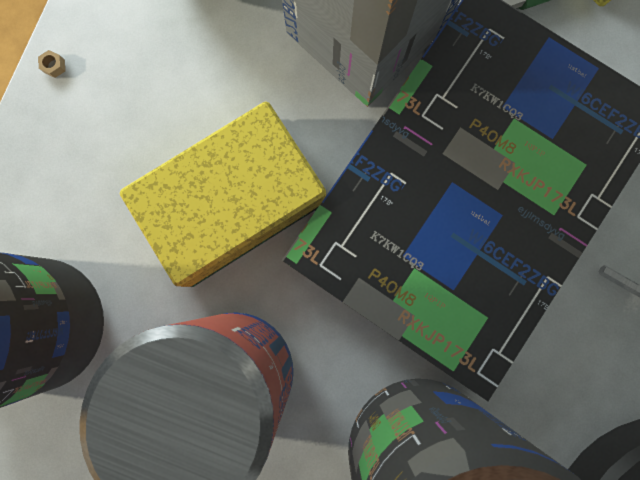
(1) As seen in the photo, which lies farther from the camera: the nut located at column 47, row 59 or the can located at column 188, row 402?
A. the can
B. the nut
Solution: B.
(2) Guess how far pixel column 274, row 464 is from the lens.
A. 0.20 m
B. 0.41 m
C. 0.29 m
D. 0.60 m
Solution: C.
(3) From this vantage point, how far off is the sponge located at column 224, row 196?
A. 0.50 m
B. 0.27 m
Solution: B.
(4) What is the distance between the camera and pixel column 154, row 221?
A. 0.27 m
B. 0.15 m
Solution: A.
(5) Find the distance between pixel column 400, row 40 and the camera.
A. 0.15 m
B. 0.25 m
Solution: B.
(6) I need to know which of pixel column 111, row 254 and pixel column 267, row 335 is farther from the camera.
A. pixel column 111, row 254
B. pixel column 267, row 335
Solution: A.
